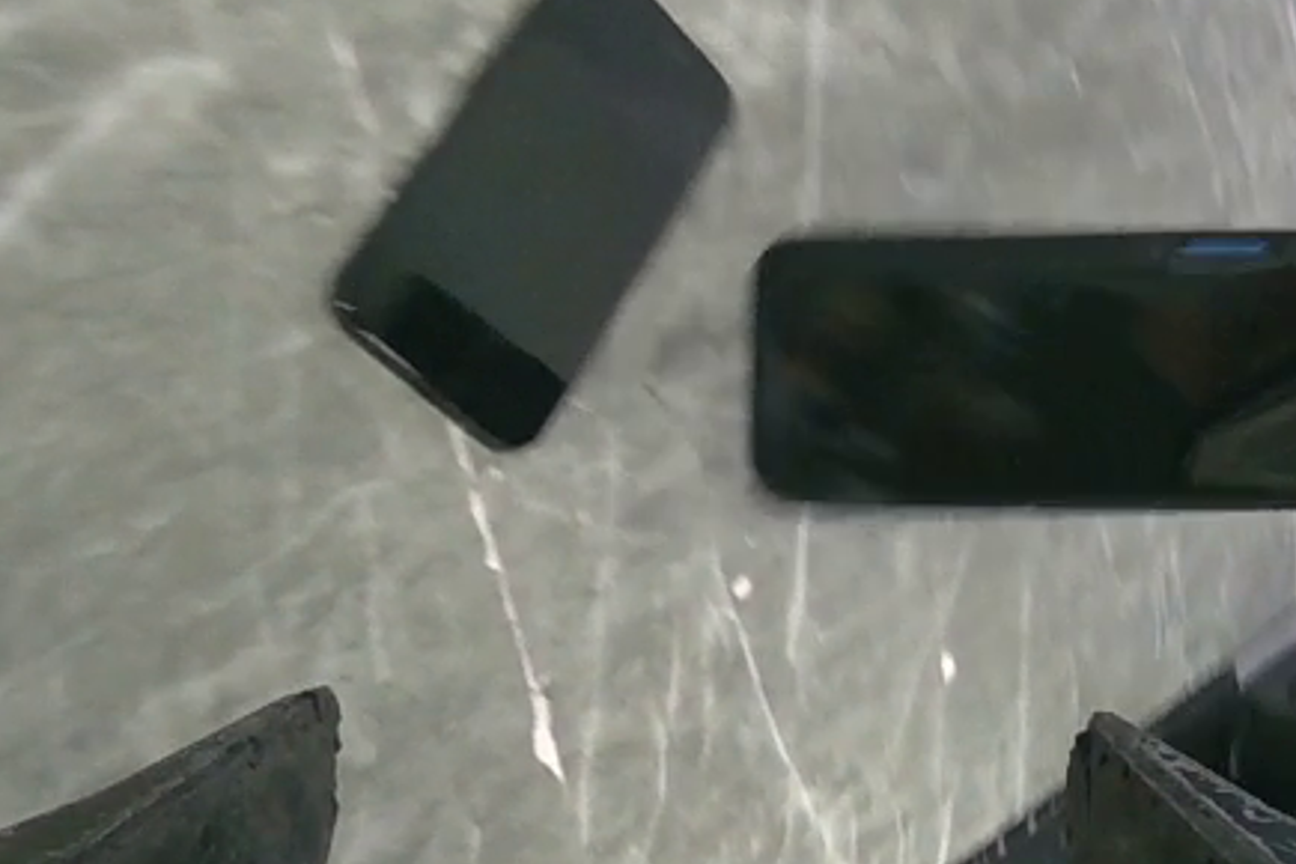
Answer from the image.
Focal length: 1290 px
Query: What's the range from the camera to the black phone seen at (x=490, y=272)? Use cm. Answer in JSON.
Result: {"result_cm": 35.7}
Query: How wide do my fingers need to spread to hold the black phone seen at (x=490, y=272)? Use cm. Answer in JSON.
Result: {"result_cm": 6.8}
